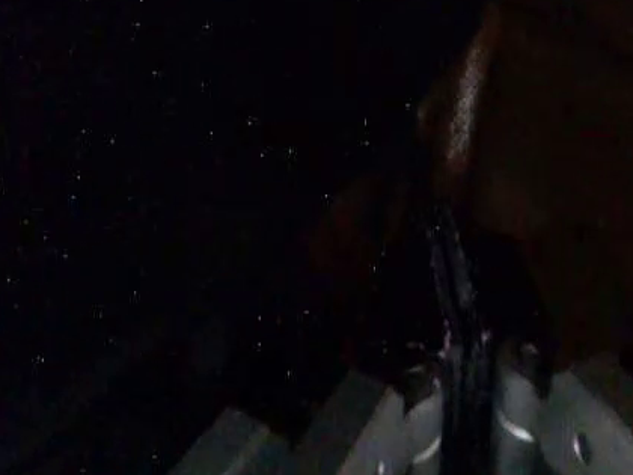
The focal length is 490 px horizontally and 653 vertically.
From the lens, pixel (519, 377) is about 3.2 inches away.
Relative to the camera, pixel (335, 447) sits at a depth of 2.8 inches.
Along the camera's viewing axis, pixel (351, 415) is 2.9 inches out.
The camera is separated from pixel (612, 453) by 2.6 inches.
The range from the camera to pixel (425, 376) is 3.3 inches.
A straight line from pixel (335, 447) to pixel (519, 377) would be 1.4 inches long.
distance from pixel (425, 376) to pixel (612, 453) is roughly 1.2 inches
